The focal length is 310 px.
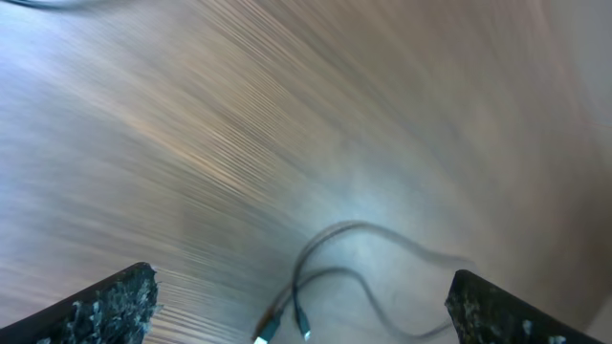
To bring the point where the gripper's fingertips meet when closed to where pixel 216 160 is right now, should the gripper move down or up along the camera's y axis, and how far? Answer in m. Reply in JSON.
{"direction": "up", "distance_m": 0.044}

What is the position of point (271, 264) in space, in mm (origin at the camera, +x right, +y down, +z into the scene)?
(-36, 92, 310)

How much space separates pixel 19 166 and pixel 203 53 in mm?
145

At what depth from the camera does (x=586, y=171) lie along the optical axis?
52.8 cm

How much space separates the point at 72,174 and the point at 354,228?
0.852 ft

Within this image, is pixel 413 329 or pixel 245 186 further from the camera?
pixel 413 329

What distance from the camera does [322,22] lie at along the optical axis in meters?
0.264

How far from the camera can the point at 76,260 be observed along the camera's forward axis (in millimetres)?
235

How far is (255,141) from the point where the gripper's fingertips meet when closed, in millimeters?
189

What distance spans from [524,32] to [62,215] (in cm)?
50.5

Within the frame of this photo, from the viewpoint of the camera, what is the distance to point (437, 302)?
17.75 inches

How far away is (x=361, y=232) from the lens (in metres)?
0.350

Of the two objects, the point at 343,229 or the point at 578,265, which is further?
the point at 578,265

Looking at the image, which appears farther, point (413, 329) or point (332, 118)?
point (413, 329)

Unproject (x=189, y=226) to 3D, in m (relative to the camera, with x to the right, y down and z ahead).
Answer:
(-0.100, 0.046, 0.265)

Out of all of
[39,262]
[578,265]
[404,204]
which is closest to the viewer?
[39,262]

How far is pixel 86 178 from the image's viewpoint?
22.3cm

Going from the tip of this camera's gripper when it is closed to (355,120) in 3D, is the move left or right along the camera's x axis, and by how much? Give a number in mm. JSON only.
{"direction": "right", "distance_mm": 49}

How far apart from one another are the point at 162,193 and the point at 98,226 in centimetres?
5.1

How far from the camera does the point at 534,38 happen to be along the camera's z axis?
1.248 ft

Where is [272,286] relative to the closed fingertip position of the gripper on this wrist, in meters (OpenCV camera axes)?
(-0.035, 0.083, 0.223)

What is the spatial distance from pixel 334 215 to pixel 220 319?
153 mm

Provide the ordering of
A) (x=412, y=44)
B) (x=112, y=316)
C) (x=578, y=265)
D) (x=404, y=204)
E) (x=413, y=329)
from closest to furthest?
(x=112, y=316) < (x=412, y=44) < (x=404, y=204) < (x=413, y=329) < (x=578, y=265)

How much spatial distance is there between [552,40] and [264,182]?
414mm

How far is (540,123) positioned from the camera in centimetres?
43.5

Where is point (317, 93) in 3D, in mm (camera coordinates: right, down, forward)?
(10, -72, 281)

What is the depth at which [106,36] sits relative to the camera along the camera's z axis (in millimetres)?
206
